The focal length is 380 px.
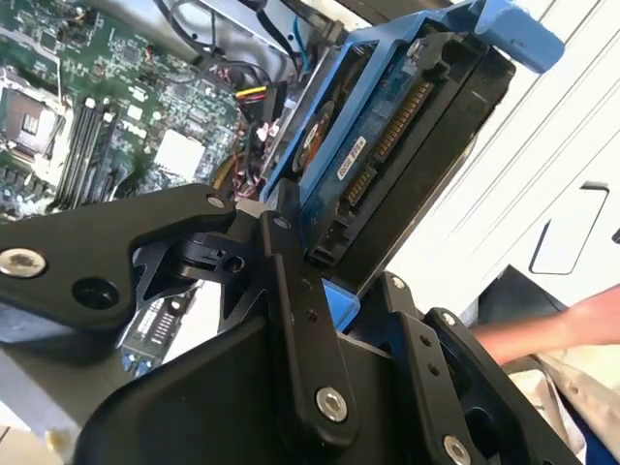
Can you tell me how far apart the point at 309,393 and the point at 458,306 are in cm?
54.8

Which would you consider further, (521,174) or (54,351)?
(521,174)

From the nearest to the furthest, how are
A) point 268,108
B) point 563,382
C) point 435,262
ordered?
1. point 268,108
2. point 435,262
3. point 563,382

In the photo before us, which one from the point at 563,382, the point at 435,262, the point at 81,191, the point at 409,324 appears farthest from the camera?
the point at 563,382

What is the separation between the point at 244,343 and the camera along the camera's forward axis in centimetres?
7.5

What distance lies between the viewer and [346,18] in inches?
9.36

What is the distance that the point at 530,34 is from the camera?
8.8cm

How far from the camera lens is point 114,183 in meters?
0.445

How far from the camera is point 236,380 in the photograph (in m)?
0.068

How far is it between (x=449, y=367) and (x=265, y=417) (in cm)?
6.1

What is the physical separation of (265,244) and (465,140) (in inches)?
2.30

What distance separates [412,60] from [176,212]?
0.077 metres

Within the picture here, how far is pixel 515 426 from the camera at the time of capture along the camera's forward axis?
0.085 meters

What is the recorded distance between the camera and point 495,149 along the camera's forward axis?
1.471ft

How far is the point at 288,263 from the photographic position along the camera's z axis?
9.5 centimetres

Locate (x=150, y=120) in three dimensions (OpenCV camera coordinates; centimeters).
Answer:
(-17.2, -12.1, 41.2)

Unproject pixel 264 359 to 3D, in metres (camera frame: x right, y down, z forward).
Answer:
(-0.009, 0.025, 0.074)

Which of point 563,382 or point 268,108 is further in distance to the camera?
point 563,382

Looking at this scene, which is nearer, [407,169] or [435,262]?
[407,169]

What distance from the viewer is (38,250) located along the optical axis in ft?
0.216

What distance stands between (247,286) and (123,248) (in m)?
0.041

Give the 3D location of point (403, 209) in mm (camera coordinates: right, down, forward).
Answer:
(26, -6, 107)

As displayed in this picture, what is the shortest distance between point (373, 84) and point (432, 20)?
0.081 feet
